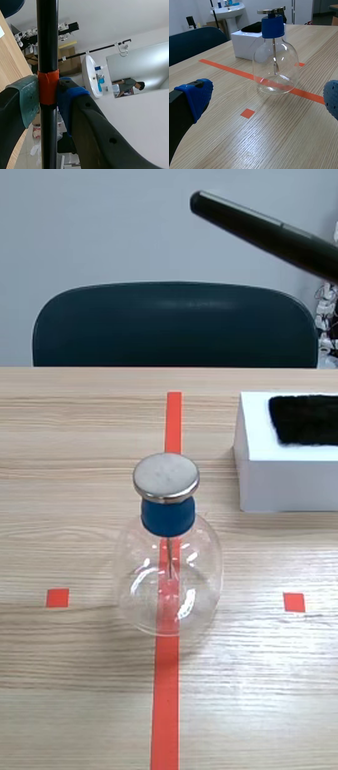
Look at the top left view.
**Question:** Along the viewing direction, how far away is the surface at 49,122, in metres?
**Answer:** I'd estimate 0.122 m.

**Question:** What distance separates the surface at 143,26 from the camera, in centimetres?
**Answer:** Its depth is about 245.4 cm.

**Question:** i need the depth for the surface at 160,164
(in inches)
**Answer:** Roughly 93.6 in.

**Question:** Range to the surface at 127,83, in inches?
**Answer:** 103.0 in from the camera.

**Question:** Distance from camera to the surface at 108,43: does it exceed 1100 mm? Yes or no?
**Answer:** Yes.

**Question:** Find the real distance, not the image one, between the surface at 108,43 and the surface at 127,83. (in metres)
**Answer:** I get 0.654 m.

